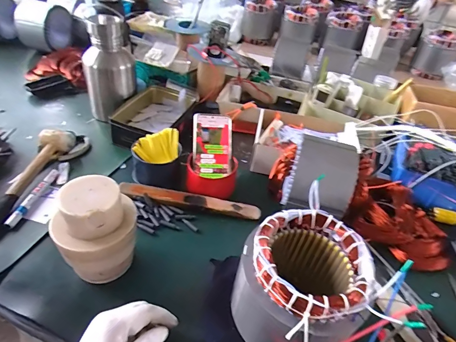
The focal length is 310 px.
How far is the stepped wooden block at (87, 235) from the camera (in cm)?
44.9
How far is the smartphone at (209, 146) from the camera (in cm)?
64.8
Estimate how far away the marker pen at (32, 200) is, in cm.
57.2
